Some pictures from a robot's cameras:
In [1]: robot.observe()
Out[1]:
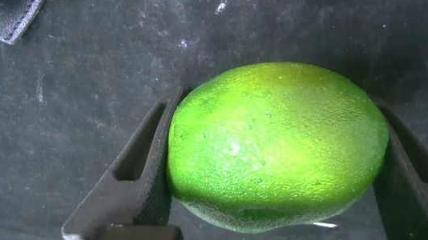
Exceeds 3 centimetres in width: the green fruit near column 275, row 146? Yes
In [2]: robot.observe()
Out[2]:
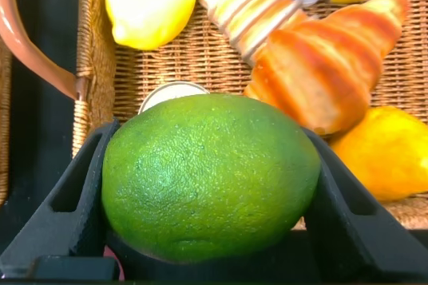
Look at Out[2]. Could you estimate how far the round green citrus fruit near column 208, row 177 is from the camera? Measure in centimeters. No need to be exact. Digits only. 7
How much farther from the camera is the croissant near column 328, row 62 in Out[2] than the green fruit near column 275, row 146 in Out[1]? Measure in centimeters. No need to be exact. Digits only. 8
